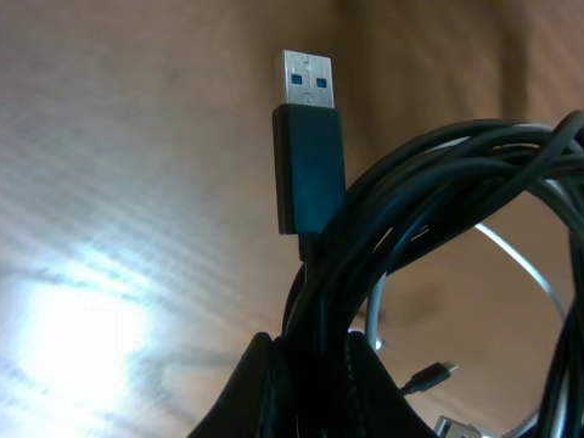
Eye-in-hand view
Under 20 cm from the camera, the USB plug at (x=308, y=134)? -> yes
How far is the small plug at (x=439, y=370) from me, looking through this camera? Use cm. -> around 27.7 cm
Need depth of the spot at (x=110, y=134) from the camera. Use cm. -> around 18.8 cm
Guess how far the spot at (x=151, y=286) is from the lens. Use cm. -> around 21.5 cm
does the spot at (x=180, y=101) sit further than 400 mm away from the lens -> no
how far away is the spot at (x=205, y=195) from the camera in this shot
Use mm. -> around 206 mm
